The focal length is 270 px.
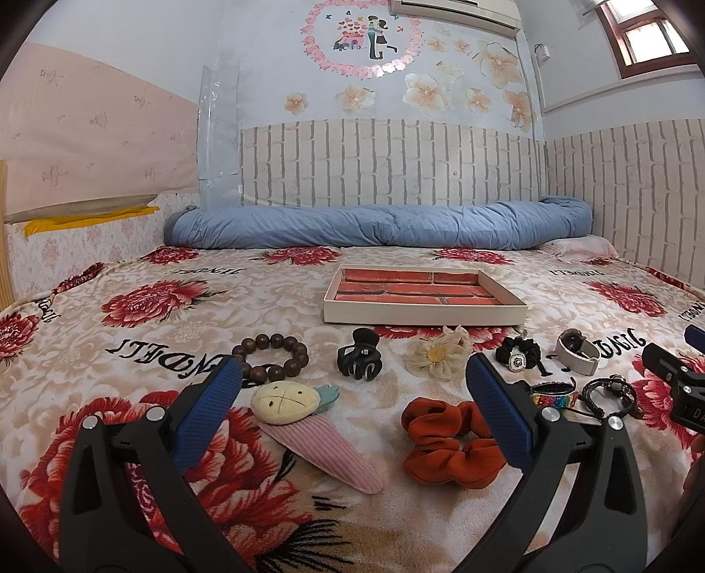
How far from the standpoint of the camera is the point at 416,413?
0.18 m

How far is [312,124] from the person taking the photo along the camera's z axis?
1.28 meters

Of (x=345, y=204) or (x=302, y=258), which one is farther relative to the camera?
(x=345, y=204)

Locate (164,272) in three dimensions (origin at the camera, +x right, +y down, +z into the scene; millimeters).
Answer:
(-584, -26, 700)

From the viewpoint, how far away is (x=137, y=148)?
29.85 inches

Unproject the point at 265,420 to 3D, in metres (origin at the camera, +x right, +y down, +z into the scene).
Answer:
(-0.066, 0.106, 0.179)

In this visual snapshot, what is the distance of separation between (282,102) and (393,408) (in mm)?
1555

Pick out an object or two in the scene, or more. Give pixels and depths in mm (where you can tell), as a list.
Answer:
- pineapple hair clip [309,419]: 190 mm
- orange scrunchie [445,445]: 149 mm
- cream tray [423,312]: 386 mm
- rolled blue quilt [379,225]: 1007 mm
- wooden bead bracelet [270,356]
- cream flower [437,356]: 283 mm

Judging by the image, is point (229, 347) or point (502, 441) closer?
point (502, 441)

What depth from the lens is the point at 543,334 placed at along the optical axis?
0.35 metres

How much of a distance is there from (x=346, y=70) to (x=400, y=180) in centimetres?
72.0

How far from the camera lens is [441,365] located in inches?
10.75

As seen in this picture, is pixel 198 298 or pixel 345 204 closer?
pixel 198 298

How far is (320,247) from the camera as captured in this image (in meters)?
0.97

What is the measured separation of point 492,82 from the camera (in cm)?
115.5

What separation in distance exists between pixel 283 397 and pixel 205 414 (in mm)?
122

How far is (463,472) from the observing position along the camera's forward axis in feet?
0.41

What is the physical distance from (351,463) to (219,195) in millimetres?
1560
